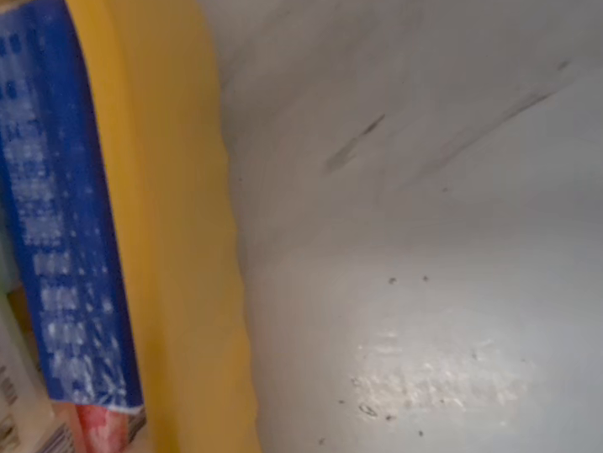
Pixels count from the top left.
* **the surface at (306, 443) behind the surface at (103, 258) (depth) (m):** 0.063
* **the surface at (80, 186) observed depth (m):** 0.095
* **the surface at (103, 258) to the surface at (80, 186) straight line (m):** 0.013
* **depth margin the surface at (253, 359) over the surface at (490, 15) (m):** 0.036
* **distance from camera to the surface at (485, 285) (m):** 0.137
* **the surface at (494, 119) depth from viewpoint (m):** 0.127
* **the surface at (253, 359)–the surface at (485, 285) distance (m):** 0.060
